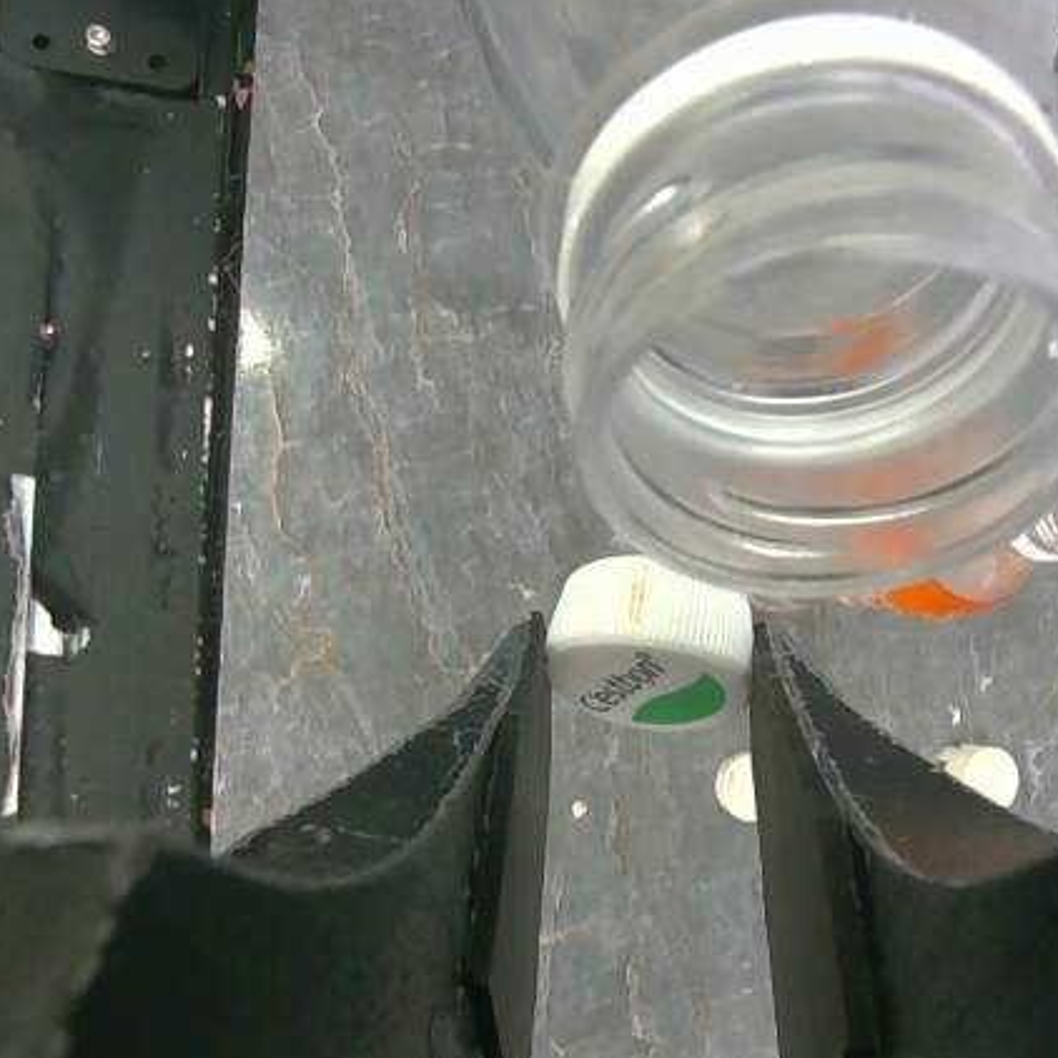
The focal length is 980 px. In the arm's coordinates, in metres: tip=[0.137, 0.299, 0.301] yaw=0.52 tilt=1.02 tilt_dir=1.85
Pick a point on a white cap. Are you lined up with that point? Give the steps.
White cap: pixel (653, 645)
Going straight down, the gripper lands at: (654, 652)
Offset right in the picture ≈ -0.006 m
Offset up in the picture ≈ 0.002 m
Picture right, in the arm's axes = (cos(yaw), sin(yaw)) = (cos(0.52), sin(0.52)) = (0.868, 0.497)
Picture up, in the arm's axes = (-sin(yaw), cos(yaw)) = (-0.497, 0.868)
Move = offset right × picture right + offset up × picture up = -0.006 × (0.868, 0.497) + 0.002 × (-0.497, 0.868) = (-0.006, -0.001) m
New position = tip + move = (0.137, 0.299) + (-0.006, -0.001) = (0.131, 0.298) m
Length of the move = √((-0.006)² + (-0.001)²) = 0.006 m
Lined up (within 0.02 m)? 0.006 < 0.02, so yes
